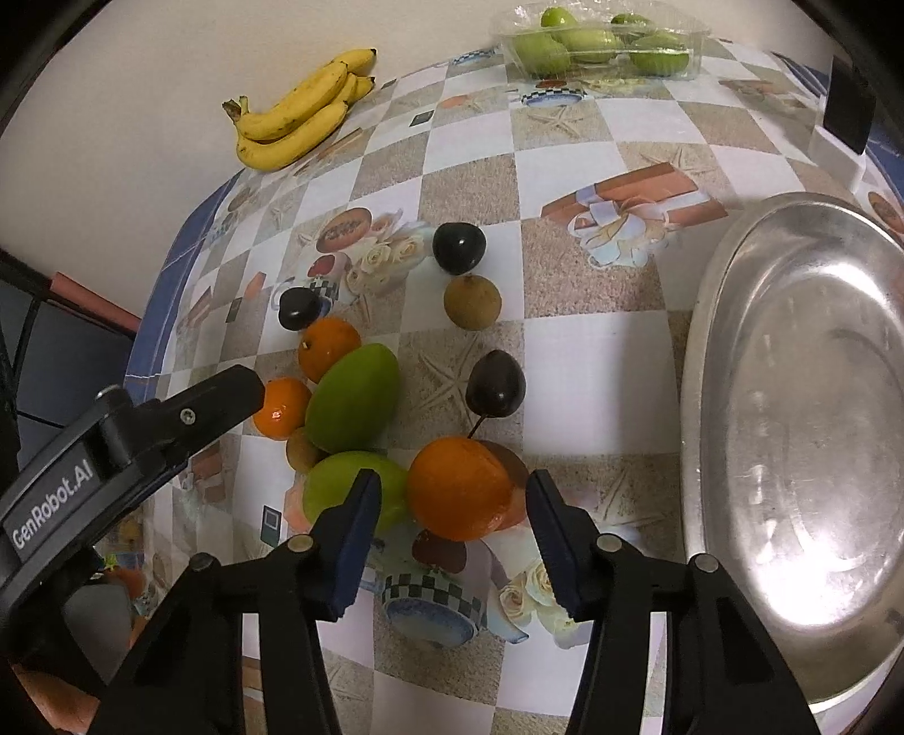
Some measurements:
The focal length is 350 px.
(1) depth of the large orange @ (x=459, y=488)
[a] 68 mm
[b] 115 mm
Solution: b
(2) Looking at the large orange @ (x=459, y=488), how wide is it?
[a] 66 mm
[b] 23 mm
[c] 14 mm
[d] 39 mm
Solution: d
